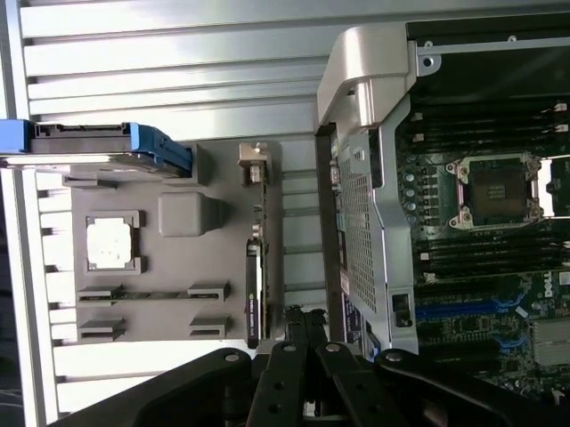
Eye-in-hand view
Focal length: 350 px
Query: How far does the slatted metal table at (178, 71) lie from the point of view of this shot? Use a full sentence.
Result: The camera sees the slatted metal table at (178, 71) at a depth of 365 mm.
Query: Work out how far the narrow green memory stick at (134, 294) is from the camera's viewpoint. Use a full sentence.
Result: From the lens, the narrow green memory stick at (134, 294) is about 355 mm away.
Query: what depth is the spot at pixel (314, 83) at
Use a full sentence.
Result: The spot at pixel (314, 83) appears at a camera distance of 364 mm.
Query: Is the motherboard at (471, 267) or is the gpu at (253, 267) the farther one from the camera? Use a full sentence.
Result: Between the motherboard at (471, 267) and the gpu at (253, 267), the greater distance from the camera belongs to the motherboard.
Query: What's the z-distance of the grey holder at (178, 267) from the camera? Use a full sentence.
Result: From the look of it, the grey holder at (178, 267) is 362 mm from the camera.
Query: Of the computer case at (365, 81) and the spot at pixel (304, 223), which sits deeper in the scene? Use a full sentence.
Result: Measured from the camera, the farther of the computer case at (365, 81) and the spot at pixel (304, 223) is the spot at pixel (304, 223).
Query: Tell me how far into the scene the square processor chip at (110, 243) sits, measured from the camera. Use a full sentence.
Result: Looking through the camera, the square processor chip at (110, 243) is about 347 mm away.
